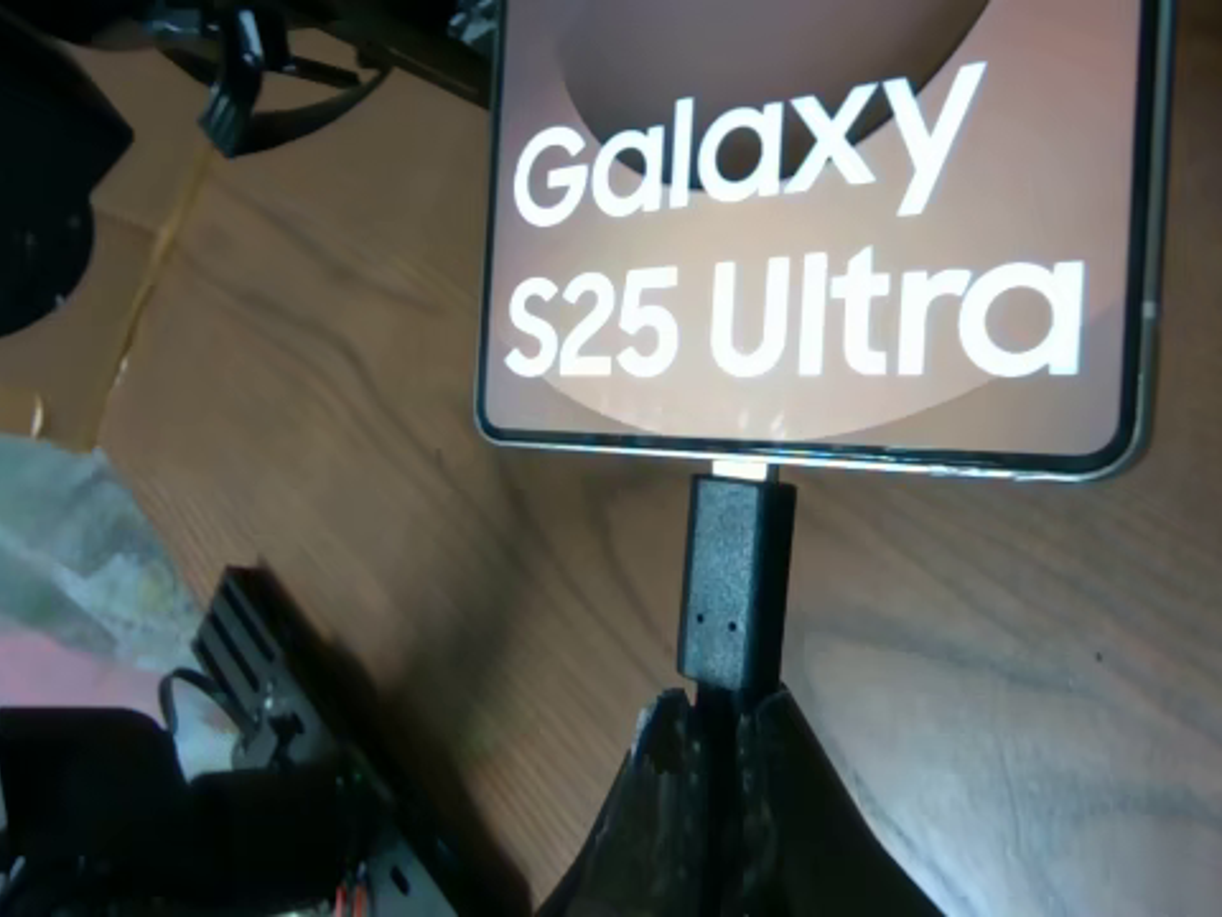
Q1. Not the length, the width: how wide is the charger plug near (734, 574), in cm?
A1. 1.2 centimeters.

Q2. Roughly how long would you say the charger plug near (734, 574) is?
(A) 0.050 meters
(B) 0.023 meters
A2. B

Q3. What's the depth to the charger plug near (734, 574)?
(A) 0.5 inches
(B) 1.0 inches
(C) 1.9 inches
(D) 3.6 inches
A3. D

